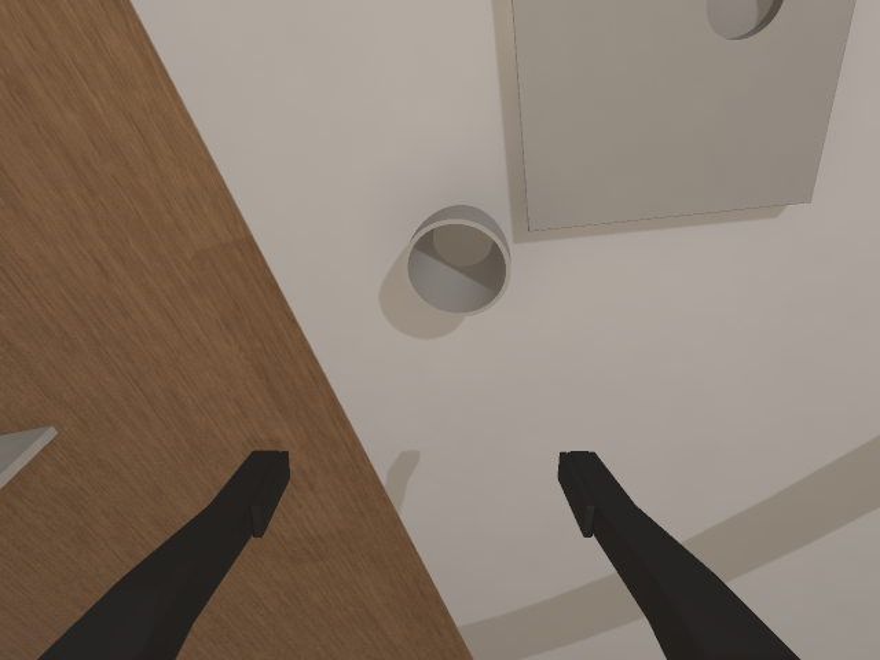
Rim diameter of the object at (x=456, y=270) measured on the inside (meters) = 0.046
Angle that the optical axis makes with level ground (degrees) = 56
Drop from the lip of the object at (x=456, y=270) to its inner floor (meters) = 0.038
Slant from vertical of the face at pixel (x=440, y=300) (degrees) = 3
